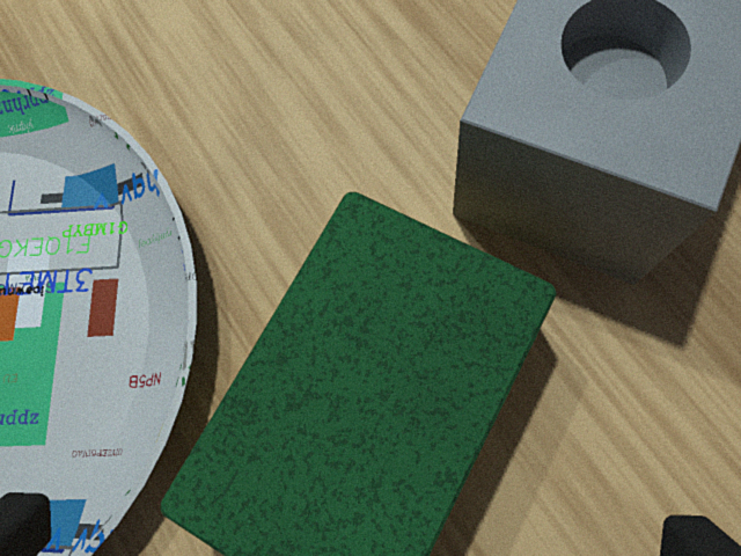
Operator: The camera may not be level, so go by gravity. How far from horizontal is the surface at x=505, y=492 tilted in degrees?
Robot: 0 degrees.
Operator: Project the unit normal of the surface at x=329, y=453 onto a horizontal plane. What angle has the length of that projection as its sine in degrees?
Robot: 0 degrees.
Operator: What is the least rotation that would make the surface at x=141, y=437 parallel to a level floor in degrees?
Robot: 35 degrees.
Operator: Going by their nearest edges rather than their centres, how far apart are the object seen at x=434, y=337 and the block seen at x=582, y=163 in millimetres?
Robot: 20 mm.
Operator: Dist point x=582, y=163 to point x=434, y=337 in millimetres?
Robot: 59 mm.
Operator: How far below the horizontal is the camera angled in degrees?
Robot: 72 degrees.
